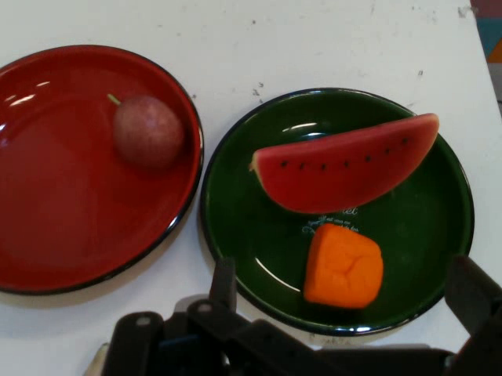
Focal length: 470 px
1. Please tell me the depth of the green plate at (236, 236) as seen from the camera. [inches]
approx. 16.1 inches
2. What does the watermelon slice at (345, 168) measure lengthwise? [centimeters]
approx. 14.0 centimeters
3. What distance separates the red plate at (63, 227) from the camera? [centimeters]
approx. 42.4 centimeters
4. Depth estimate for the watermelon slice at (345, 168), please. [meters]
approx. 0.381 meters
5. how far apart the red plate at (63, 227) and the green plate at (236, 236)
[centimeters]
approx. 15.4 centimeters
